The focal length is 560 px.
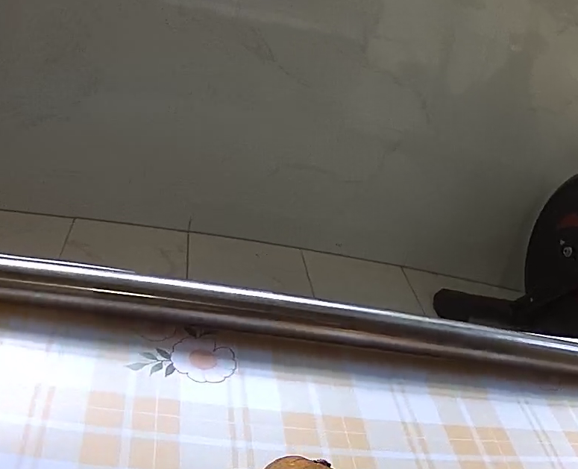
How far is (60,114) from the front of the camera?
120.6cm

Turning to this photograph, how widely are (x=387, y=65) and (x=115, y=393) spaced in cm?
114.6

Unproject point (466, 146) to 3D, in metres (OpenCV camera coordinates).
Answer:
(0.450, -0.239, 1.382)

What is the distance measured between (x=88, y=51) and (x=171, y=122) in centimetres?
26.0

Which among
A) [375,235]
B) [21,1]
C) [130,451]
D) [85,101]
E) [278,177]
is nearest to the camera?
[130,451]

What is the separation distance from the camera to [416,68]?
1.270 metres

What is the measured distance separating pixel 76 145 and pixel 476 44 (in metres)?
0.970

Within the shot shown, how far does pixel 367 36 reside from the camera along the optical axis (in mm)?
1222

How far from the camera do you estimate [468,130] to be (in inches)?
53.62

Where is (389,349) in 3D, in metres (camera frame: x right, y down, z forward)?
(0.067, 0.075, 0.361)

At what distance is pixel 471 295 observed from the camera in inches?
56.86

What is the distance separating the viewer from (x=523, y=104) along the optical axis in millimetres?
1339

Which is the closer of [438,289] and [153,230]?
[153,230]

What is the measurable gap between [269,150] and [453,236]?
56.5 cm

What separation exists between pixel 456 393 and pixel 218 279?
952 mm

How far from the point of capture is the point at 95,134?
1.245 m

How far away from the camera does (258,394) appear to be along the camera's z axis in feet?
0.987

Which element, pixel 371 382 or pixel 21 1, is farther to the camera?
pixel 21 1

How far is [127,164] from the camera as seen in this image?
1.295 m

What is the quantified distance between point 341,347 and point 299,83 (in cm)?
99.6

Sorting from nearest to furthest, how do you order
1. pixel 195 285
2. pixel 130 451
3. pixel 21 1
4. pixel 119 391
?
pixel 130 451 → pixel 119 391 → pixel 195 285 → pixel 21 1

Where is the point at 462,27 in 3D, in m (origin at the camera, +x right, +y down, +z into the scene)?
(0.401, -0.509, 1.230)

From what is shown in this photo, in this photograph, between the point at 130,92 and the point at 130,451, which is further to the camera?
the point at 130,92
